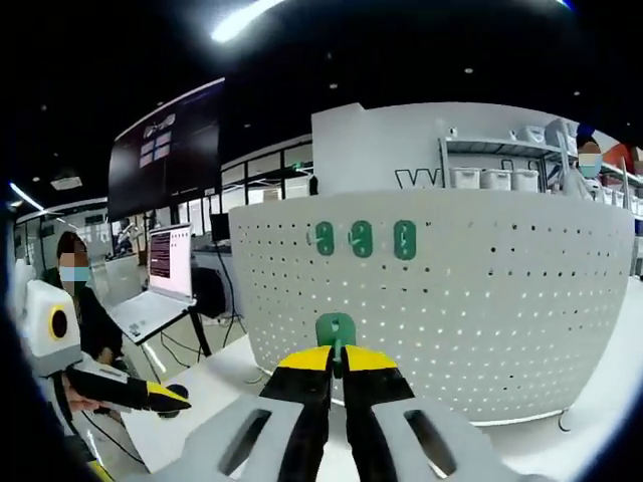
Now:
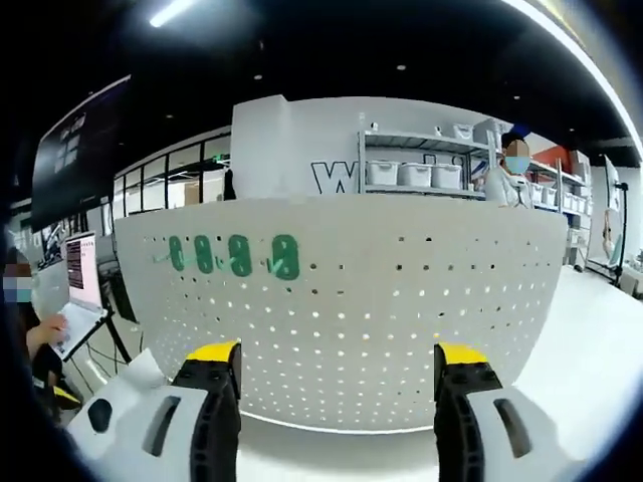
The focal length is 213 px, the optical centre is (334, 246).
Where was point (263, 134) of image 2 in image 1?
[345, 141]
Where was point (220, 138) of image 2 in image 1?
[299, 146]
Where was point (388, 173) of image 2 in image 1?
[471, 180]
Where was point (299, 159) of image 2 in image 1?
[381, 165]
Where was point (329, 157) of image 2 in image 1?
[411, 164]
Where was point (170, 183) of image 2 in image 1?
[249, 189]
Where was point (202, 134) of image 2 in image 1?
[281, 142]
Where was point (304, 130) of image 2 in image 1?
[385, 137]
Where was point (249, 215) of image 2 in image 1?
[418, 202]
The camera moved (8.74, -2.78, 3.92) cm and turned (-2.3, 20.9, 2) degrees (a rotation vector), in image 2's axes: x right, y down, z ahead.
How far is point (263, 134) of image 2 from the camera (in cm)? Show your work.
Same point in image 1: (345, 141)
Lens distortion: too large to triangulate
Depth ~ 237.1 cm
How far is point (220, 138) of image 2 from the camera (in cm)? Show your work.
Same point in image 1: (299, 146)
Lens distortion: too large to triangulate
Depth ~ 294.9 cm
